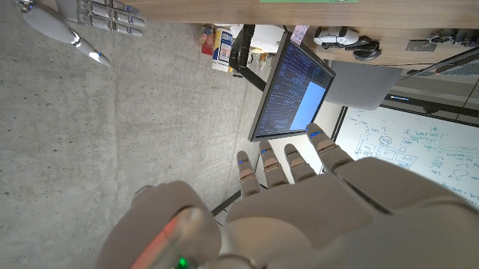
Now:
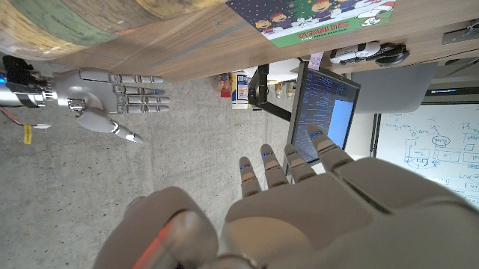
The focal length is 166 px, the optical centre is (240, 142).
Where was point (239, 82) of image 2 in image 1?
[223, 40]
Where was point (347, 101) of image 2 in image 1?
[321, 86]
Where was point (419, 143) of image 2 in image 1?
[369, 139]
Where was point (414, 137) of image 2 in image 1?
[367, 134]
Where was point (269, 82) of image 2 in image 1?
[255, 50]
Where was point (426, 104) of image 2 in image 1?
[383, 106]
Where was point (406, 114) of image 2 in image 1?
[366, 112]
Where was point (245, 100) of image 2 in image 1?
[227, 62]
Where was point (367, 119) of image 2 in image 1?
[334, 109]
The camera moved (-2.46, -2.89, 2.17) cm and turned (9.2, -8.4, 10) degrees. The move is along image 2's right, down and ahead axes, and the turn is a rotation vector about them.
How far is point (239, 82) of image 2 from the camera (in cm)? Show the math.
Match in image 1: (223, 40)
Lens distortion: small, but non-square pixels can throw off triangulation
Estimated depth ≈ 102.9 cm
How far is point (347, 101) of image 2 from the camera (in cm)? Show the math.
Match in image 1: (321, 86)
Lens distortion: small
Corrected for the turn = (321, 86) rotated by (-9.2, 8.4, -10) degrees = (339, 95)
Disparity in x = 339 − 347 = -8 px, too small to triangulate
Estimated depth ≈ 85.8 cm
